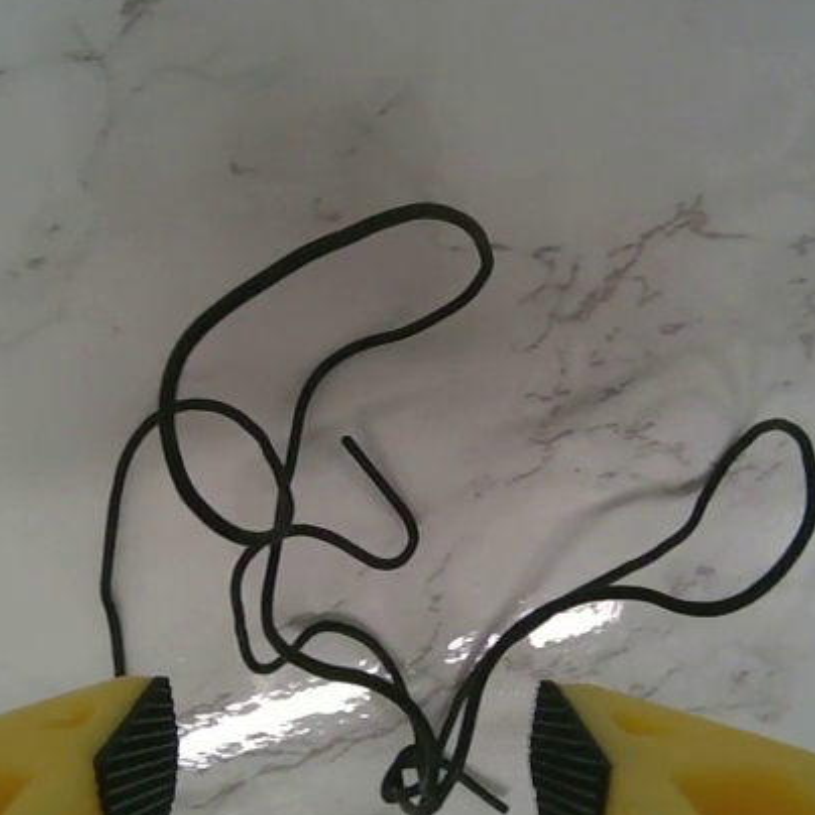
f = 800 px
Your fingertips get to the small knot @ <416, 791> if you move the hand 0.4 in right, 2.0 in down and 1.2 in forward.
